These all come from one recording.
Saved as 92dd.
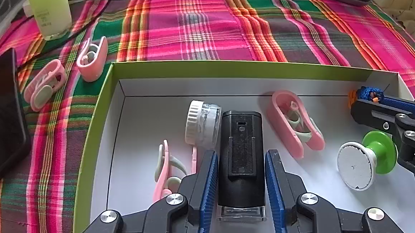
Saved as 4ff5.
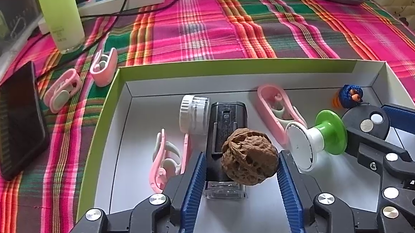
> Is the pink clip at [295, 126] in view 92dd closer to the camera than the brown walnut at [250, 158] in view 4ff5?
No.
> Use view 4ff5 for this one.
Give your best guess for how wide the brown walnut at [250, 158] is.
27mm.
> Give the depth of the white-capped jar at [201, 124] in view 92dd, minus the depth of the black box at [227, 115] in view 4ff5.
-24mm.
